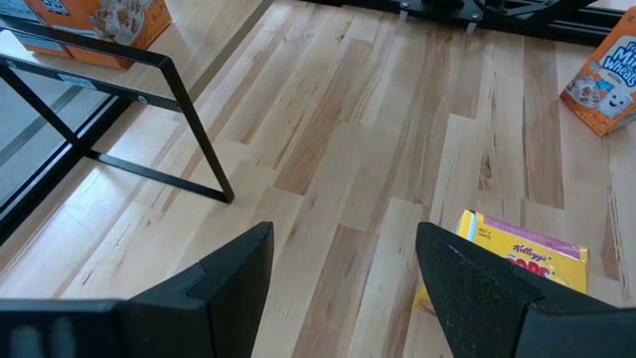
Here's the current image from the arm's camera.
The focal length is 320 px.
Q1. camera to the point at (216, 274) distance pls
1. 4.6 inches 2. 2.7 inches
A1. 2. 2.7 inches

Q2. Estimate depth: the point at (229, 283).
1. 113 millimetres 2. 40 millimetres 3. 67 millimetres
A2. 3. 67 millimetres

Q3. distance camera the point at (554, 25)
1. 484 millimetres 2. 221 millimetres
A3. 1. 484 millimetres

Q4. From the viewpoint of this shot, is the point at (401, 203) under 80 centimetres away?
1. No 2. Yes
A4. 2. Yes

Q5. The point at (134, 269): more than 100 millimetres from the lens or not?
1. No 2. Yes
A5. 2. Yes

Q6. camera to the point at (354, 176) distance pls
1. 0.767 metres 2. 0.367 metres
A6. 2. 0.367 metres

